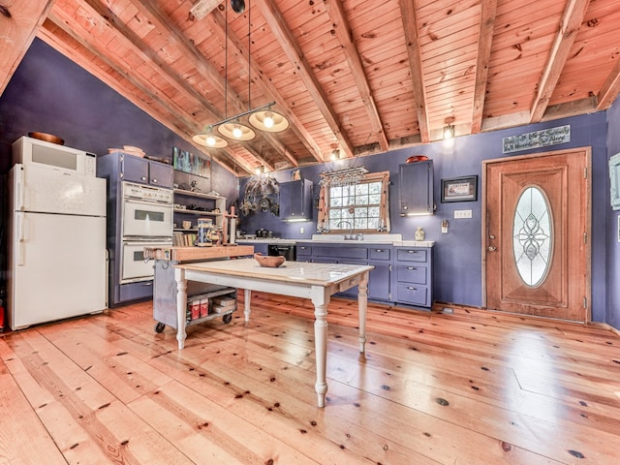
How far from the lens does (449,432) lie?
1.30 metres

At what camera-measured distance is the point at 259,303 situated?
383cm

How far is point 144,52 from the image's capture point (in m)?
3.31

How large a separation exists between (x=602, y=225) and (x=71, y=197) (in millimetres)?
6404

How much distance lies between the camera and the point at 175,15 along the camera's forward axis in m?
2.96

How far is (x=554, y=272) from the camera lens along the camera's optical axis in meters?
3.19

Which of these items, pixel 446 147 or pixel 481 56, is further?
pixel 446 147

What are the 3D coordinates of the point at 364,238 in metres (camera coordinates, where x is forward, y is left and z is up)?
(4.43, -0.98, -0.11)

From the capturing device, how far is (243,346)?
233cm

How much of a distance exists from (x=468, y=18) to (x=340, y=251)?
3.17 m

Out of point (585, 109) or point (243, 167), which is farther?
point (243, 167)

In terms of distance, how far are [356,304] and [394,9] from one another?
3.66 m

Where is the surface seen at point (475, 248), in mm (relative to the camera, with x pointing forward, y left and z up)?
(3621, -2427, -235)

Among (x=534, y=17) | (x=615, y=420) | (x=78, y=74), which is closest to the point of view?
(x=615, y=420)

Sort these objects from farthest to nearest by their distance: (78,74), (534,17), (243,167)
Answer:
(243,167), (78,74), (534,17)

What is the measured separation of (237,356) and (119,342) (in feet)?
4.13

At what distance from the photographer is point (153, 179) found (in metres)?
3.94

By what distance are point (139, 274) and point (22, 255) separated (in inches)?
48.7

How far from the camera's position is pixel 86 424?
134 centimetres

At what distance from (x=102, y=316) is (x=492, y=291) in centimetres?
533

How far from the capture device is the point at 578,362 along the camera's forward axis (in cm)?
204

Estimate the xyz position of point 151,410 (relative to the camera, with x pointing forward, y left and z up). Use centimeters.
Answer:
(146, 94, -105)
